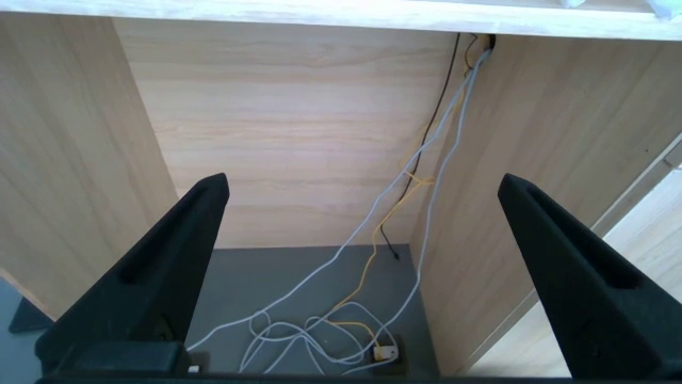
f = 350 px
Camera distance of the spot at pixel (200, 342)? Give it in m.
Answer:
1.038 meters
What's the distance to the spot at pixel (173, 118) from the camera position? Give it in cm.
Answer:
85.3 centimeters
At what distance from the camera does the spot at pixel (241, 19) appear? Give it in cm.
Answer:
22.4 centimeters
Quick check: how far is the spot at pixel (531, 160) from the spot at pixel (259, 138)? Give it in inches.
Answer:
24.3 inches
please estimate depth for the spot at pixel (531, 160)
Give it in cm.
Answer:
62.6 centimeters
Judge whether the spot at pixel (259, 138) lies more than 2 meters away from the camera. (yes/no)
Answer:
no
